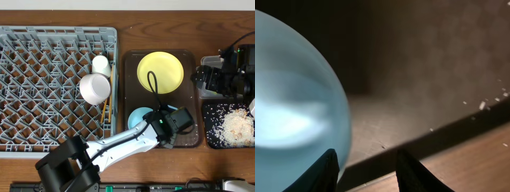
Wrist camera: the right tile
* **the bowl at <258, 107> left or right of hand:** left
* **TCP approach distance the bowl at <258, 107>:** 4.3 centimeters
